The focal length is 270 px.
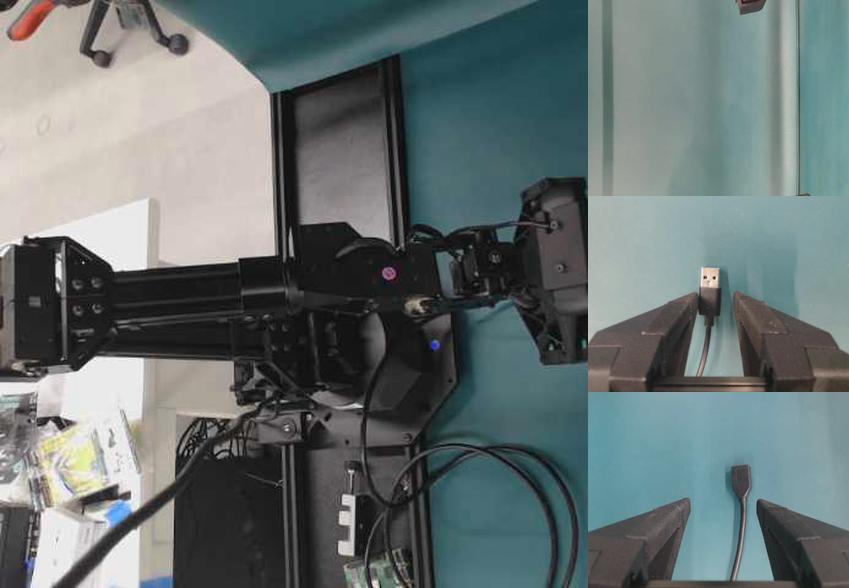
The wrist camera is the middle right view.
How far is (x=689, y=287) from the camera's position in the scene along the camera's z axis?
15.5 centimetres

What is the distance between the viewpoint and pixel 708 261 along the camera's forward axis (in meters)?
0.153

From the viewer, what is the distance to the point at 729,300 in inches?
6.30
